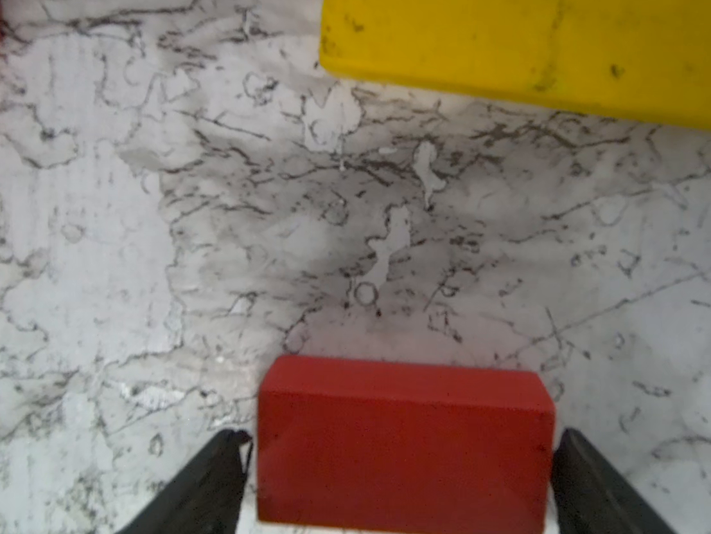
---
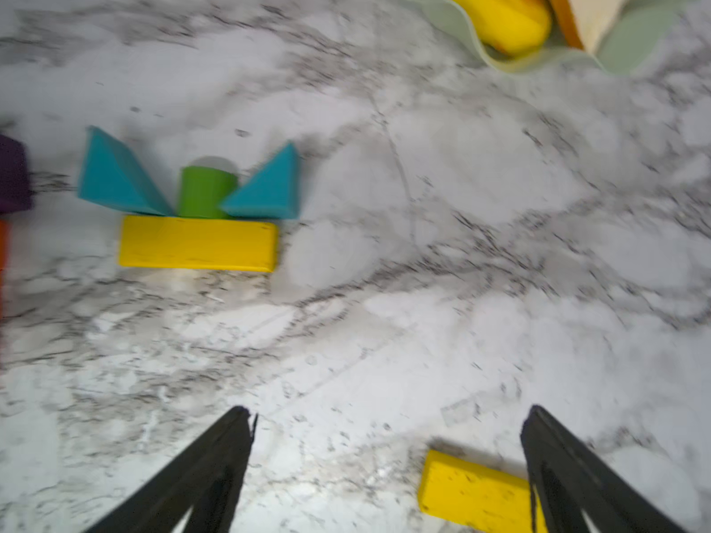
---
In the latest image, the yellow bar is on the left.
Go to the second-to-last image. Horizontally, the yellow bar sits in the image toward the right.
